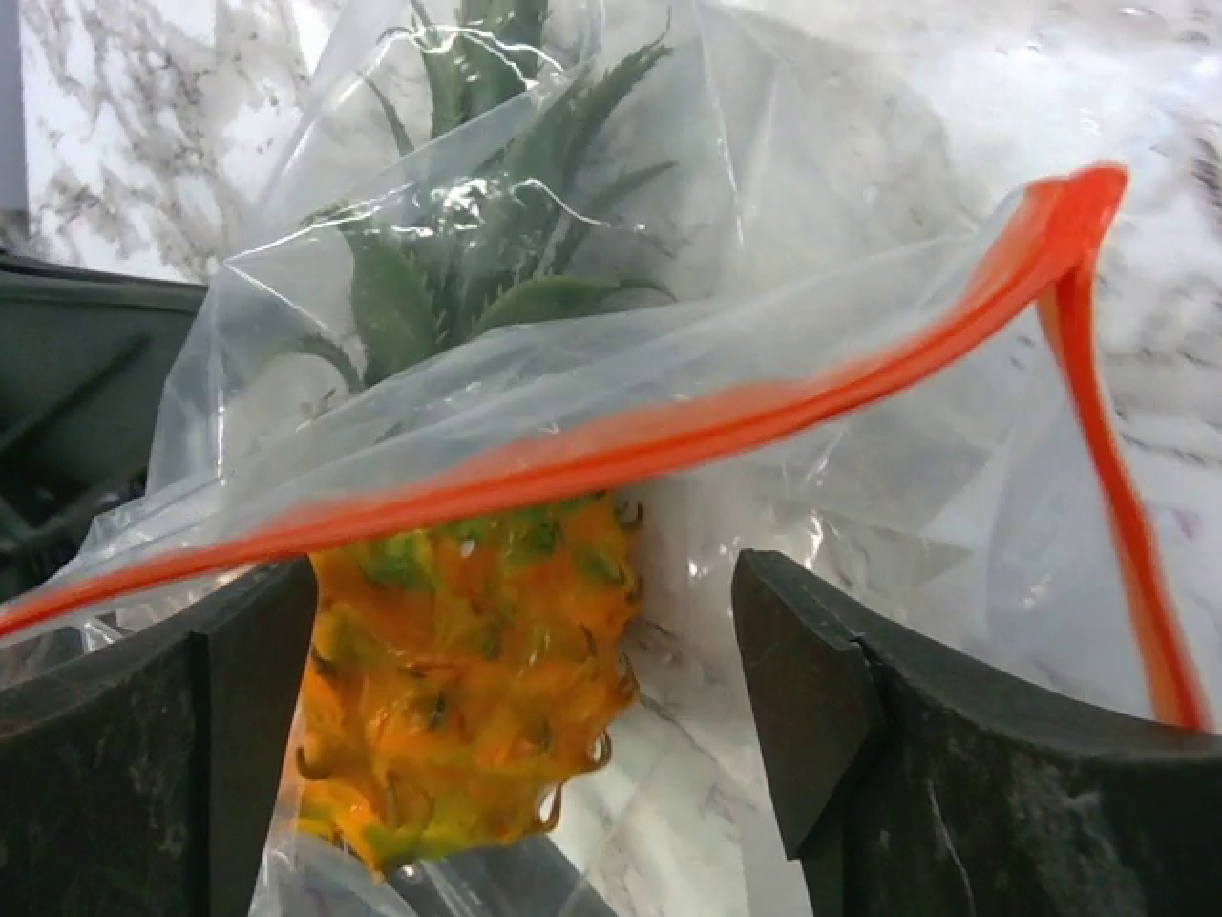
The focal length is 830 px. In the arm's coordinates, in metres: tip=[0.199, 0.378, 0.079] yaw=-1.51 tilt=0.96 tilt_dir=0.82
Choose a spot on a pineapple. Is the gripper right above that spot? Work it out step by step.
Pineapple: at (470, 686)
Where the gripper would land: (730, 493)
Offset right in the image ≈ -0.016 m
Offset up in the image ≈ -0.029 m
Image right, in the arm's axes = (cos(yaw), sin(yaw)) = (cos(-1.51), sin(-1.51)) = (0.061, -0.998)
Image up, in the arm's axes = (-sin(yaw), cos(yaw)) = (0.998, 0.061)
Move = offset right * image right + offset up * image up = -0.016 * (0.061, -0.998) + (-0.029) * (0.998, 0.061) = (-0.030, 0.014) m
Target = tip + move = (0.199, 0.378) + (-0.030, 0.014) = (0.169, 0.392) m
Length of the move = sqrt((-0.030)^2 + 0.014^2) = 0.033 m
Lined up (within 0.02 m)? 0.033 >= 0.02, so no
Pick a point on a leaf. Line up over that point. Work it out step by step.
Leaf: at (632, 180)
Where the gripper would land: (730, 493)
Offset right in the image ≈ -0.025 m
Offset up in the image ≈ 0.072 m
Image right, in the arm's axes = (cos(yaw), sin(yaw)) = (cos(-1.51), sin(-1.51)) = (0.061, -0.998)
Image up, in the arm's axes = (-sin(yaw), cos(yaw)) = (0.998, 0.061)
Move = offset right * image right + offset up * image up = -0.025 * (0.061, -0.998) + 0.072 * (0.998, 0.061) = (0.070, 0.029) m
Target = tip + move = (0.199, 0.378) + (0.070, 0.029) = (0.269, 0.407) m
Length of the move = sqrt(0.070^2 + 0.029^2) = 0.076 m
Lined up before moving (within 0.02 m)? 0.076 >= 0.02, so no
